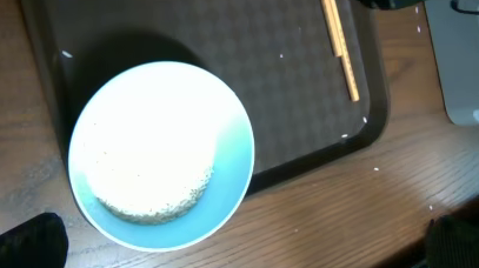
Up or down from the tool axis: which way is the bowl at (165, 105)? down
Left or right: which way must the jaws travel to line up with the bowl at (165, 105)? left
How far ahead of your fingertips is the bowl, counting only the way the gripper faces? 172 mm
